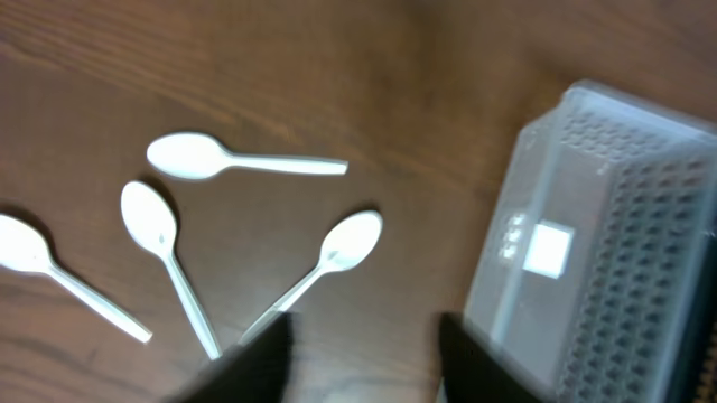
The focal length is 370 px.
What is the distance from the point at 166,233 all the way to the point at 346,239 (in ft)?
0.512

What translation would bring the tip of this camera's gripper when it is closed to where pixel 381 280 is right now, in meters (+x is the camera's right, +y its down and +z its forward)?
(0.020, 0.038, 0.238)

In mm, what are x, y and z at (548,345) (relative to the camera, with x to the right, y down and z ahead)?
(177, 136, 341)

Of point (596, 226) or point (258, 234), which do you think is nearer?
point (258, 234)

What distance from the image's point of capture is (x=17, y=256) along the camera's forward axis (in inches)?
11.98

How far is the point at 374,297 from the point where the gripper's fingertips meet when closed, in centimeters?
24.3

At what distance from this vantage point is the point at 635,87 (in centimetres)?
35.6

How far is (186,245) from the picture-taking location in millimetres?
321

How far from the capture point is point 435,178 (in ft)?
1.111

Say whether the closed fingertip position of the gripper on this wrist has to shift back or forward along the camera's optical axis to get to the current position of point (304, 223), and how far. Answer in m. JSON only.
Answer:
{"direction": "forward", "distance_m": 0.233}

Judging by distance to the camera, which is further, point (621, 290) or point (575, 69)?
point (575, 69)

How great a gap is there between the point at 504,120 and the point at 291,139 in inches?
7.91

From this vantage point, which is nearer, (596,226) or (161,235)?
(161,235)

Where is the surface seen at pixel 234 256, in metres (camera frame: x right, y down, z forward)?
(-0.113, 0.049, 0.324)

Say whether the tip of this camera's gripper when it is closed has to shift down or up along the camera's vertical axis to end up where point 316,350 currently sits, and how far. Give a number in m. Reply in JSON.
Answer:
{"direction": "down", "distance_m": 0.101}

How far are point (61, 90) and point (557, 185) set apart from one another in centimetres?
45.8

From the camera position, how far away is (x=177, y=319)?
0.319 meters

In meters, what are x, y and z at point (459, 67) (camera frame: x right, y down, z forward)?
(0.093, -0.127, 0.343)

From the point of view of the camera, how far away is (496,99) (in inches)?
13.58

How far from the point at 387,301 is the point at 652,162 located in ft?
0.848

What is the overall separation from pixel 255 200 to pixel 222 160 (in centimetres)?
4.6

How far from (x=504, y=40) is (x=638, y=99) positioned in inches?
5.75

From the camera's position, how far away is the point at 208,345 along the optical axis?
0.320 meters

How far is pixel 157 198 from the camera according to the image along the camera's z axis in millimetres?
310

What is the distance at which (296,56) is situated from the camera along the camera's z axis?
331 millimetres
